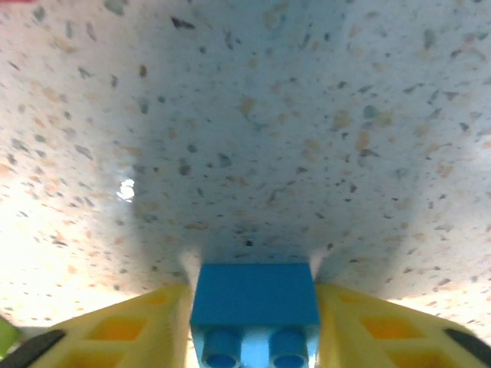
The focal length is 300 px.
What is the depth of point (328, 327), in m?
0.073
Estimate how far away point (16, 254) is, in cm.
8.8
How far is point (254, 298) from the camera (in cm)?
7.6
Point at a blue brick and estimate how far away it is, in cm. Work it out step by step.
Pixel: (255, 316)
Opposite edges: (191, 315), (318, 315)
Size in pixels = 318 − 191 = 127 px
Physical size ≈ 3.1 cm
Distance = focal length × physical size / size in pixels = 300 × 3.1 / 127 = 7.3 cm
